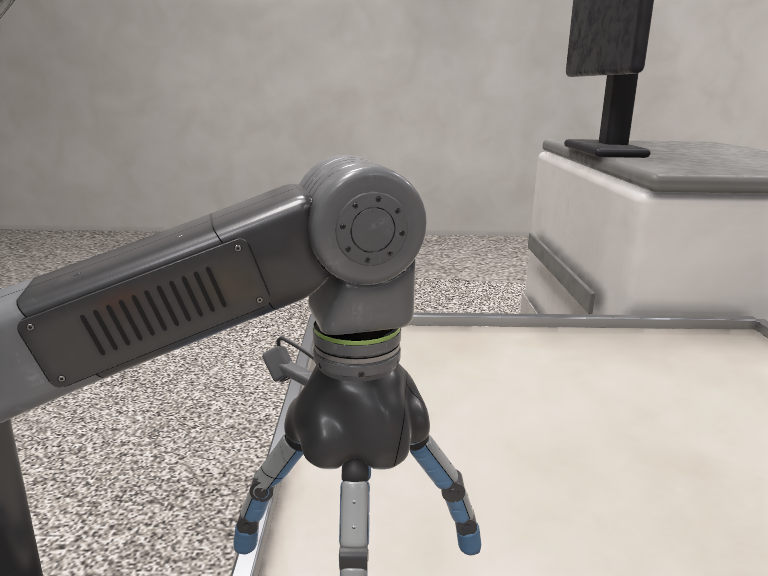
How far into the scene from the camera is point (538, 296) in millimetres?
2560

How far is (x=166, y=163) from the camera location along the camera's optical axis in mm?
5919

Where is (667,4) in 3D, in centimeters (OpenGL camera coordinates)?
(259.8, 259.8, -549.4)

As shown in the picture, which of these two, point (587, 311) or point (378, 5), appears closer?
point (587, 311)

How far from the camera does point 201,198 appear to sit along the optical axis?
6032mm

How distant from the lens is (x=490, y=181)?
5997 millimetres

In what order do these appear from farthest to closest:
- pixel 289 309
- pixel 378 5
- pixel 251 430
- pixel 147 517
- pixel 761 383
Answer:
pixel 378 5
pixel 289 309
pixel 251 430
pixel 147 517
pixel 761 383

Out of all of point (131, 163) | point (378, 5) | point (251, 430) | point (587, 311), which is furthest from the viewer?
point (131, 163)

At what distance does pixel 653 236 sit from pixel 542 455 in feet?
2.728

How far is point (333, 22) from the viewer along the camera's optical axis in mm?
5523

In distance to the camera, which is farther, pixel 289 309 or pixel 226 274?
pixel 289 309

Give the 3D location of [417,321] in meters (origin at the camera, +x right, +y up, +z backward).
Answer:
(0.091, -0.091, -1.621)

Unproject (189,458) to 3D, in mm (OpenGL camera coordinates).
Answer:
(-785, -688, -2419)

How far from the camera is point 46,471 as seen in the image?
232.4cm

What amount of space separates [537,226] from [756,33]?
4.604m

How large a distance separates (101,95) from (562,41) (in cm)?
438.2

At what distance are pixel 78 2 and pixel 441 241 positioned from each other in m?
3.998

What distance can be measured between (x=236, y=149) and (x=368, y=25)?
1.719m

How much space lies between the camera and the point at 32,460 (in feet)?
7.842

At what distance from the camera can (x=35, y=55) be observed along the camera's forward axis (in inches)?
220.31

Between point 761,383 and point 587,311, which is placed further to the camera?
point 587,311

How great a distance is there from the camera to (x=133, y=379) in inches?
120.32

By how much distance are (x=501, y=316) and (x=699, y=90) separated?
5.299 meters
